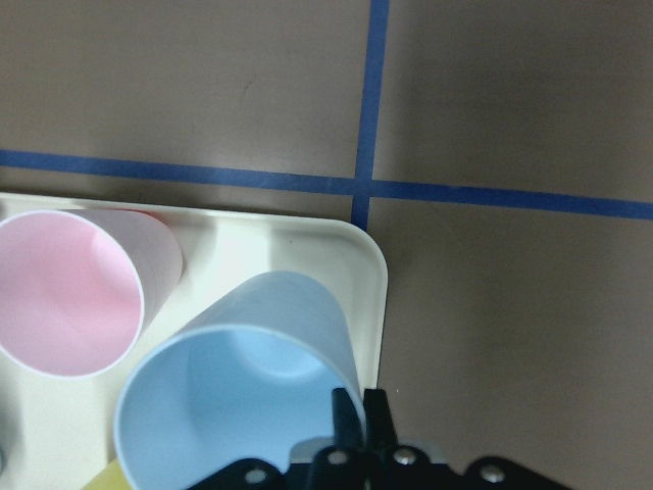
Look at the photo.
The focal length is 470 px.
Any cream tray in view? yes
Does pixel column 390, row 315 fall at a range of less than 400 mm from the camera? yes
